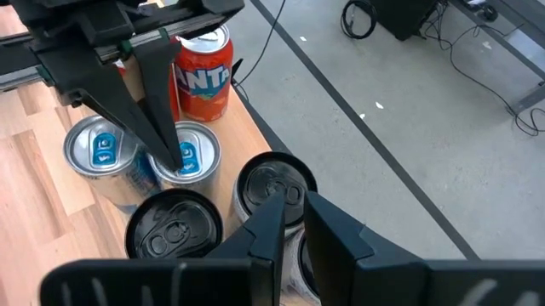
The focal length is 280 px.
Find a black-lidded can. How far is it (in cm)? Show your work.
Position in the image: (174, 229)
Edges: (129, 223), (221, 223)
Span in pixels = 221 - 129 = 92 px
Actual span ≈ 5.3 cm
Depth = focal length × actual span / span in pixels = 280 × 5.3 / 92 = 16.1 cm
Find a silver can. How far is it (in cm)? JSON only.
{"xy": [105, 155], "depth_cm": 19.2}
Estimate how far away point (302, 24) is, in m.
2.069
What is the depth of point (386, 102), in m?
1.859
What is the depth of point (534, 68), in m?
2.361
